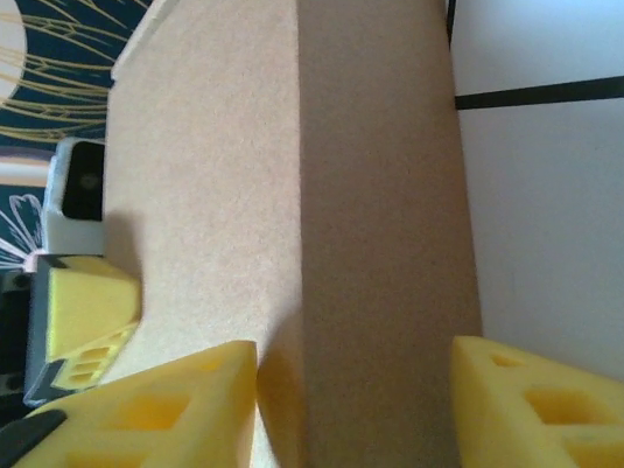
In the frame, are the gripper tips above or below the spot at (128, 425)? above
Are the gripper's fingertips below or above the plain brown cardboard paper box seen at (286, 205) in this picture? below
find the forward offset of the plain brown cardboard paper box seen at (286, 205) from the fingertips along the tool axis about 1.8 cm
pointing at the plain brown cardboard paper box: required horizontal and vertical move left: 1.5 cm / up: 2.6 cm
